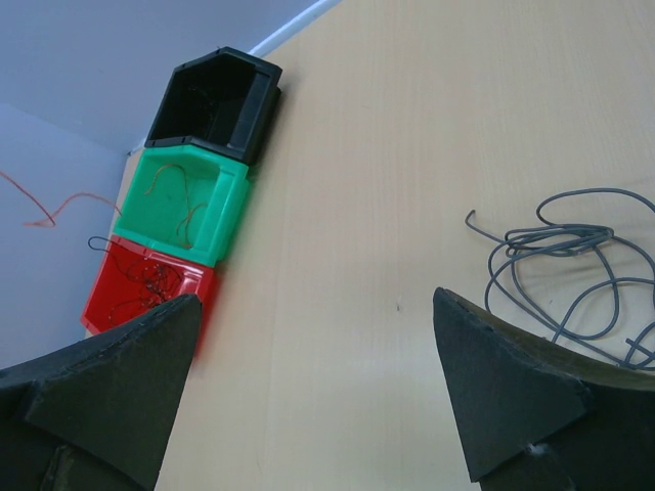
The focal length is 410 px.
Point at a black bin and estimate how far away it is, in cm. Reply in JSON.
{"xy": [221, 96], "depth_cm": 56.6}
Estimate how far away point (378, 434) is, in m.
0.28
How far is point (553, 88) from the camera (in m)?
0.27
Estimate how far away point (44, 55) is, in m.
0.62
